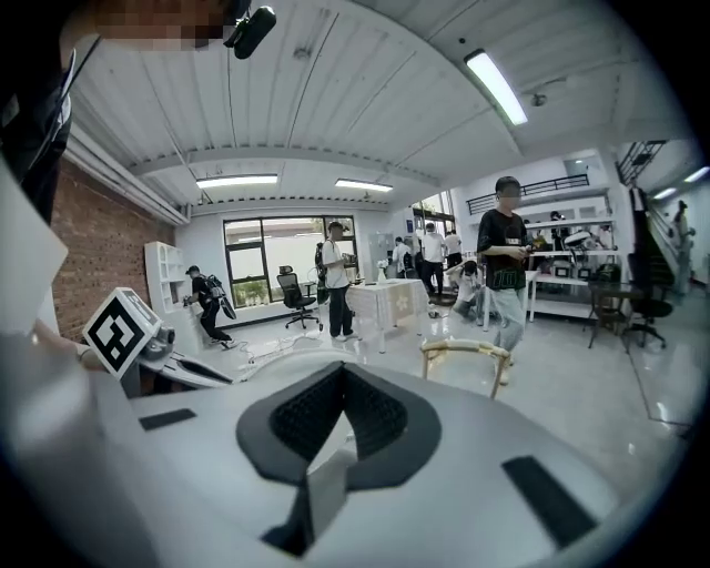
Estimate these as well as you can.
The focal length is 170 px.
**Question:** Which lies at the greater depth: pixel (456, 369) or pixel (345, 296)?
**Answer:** pixel (345, 296)

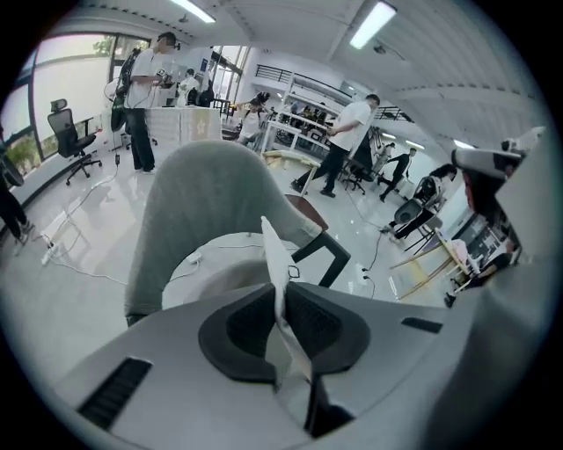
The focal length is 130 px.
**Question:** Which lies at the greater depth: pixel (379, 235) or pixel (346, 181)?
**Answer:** pixel (346, 181)

